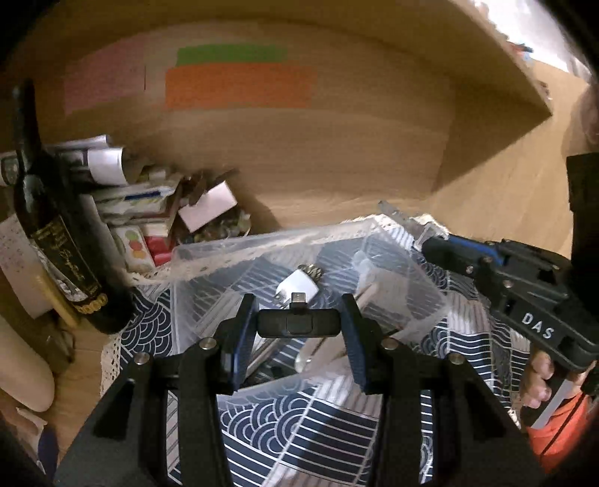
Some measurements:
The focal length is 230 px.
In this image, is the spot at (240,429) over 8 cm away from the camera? yes
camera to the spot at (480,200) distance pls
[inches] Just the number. 13.1
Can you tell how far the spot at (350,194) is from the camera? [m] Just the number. 0.410
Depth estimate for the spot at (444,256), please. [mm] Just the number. 130
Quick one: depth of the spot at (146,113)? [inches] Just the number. 8.7
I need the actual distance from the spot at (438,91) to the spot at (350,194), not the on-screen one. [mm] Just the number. 280
